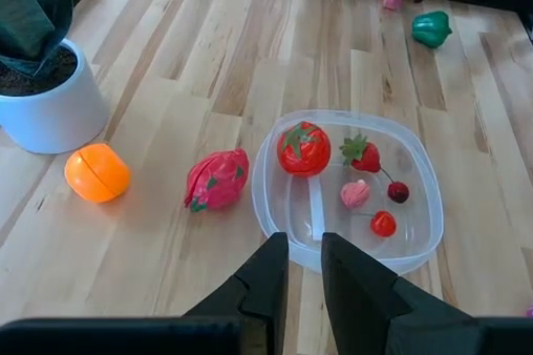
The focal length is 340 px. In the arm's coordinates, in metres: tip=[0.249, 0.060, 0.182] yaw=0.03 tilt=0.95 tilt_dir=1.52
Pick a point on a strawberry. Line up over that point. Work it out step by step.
Strawberry: at (363, 154)
Where the gripper would land: (268, 354)
Error right in the picture ≈ 0.093 m
Error up in the picture ≈ 0.183 m
Picture right, in the arm's axes = (cos(yaw), sin(yaw)) = (cos(0.03), sin(0.03)) = (1.000, 0.030)
Picture up, in the arm's axes = (-sin(yaw), cos(yaw)) = (-0.030, 1.000)
Move = error right × picture right + error up × picture up = 0.093 × (1.000, 0.030) + 0.183 × (-0.030, 1.000) = (0.088, 0.186) m
New position = tip + move = (0.249, 0.060) + (0.088, 0.186) = (0.337, 0.246) m
Distance to move = √(0.088² + 0.186²) = 0.206 m
Lined up before the move (within 0.02 m)? 0.206 ≥ 0.02, so no
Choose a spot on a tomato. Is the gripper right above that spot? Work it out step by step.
Tomato: at (302, 148)
Where the gripper would land: (268, 354)
Error right in the picture ≈ 0.023 m
Error up in the picture ≈ 0.157 m
Picture right, in the arm's axes = (cos(yaw), sin(yaw)) = (cos(0.03), sin(0.03)) = (1.000, 0.030)
Picture up, in the arm's axes = (-sin(yaw), cos(yaw)) = (-0.030, 1.000)
Move = error right × picture right + error up × picture up = 0.023 × (1.000, 0.030) + 0.157 × (-0.030, 1.000) = (0.018, 0.158) m
New position = tip + move = (0.249, 0.060) + (0.018, 0.158) = (0.267, 0.218) m
Distance to move = √(0.018² + 0.158²) = 0.159 m
Lined up (within 0.02 m)? 0.159 ≥ 0.02, so no
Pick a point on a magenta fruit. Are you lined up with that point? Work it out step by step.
Magenta fruit: at (216, 179)
Where the gripper would land: (268, 354)
Error right in the picture ≈ -0.052 m
Error up in the picture ≈ 0.135 m
Picture right, in the arm's axes = (cos(yaw), sin(yaw)) = (cos(0.03), sin(0.03)) = (1.000, 0.030)
Picture up, in the arm's axes = (-sin(yaw), cos(yaw)) = (-0.030, 1.000)
Move = error right × picture right + error up × picture up = -0.052 × (1.000, 0.030) + 0.135 × (-0.030, 1.000) = (-0.056, 0.133) m
New position = tip + move = (0.249, 0.060) + (-0.056, 0.133) = (0.193, 0.193) m
Distance to move = √((-0.056)² + 0.133²) = 0.144 m
Lined up (within 0.02 m)? 0.144 ≥ 0.02, so no
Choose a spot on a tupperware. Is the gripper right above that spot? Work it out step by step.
Tupperware: at (345, 188)
Where the gripper would land: (268, 354)
Error right in the picture ≈ 0.075 m
Error up in the picture ≈ 0.154 m
Picture right, in the arm's axes = (cos(yaw), sin(yaw)) = (cos(0.03), sin(0.03)) = (1.000, 0.030)
Picture up, in the arm's axes = (-sin(yaw), cos(yaw)) = (-0.030, 1.000)
Move = error right × picture right + error up × picture up = 0.075 × (1.000, 0.030) + 0.154 × (-0.030, 1.000) = (0.070, 0.156) m
New position = tip + move = (0.249, 0.060) + (0.070, 0.156) = (0.319, 0.216) m
Distance to move = √(0.070² + 0.156²) = 0.171 m
Lined up (within 0.02 m)? 0.171 ≥ 0.02, so no
